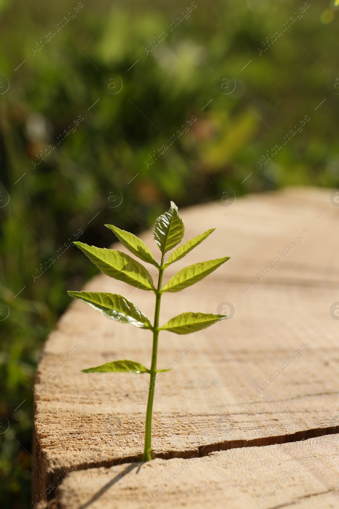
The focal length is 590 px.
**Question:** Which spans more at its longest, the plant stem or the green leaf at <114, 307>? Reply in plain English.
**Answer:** Of the plant stem and the green leaf at <114, 307>, the bigger one in real life is the plant stem.

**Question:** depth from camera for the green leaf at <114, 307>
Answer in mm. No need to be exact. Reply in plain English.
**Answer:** The green leaf at <114, 307> has a depth from the camera of 265 mm.

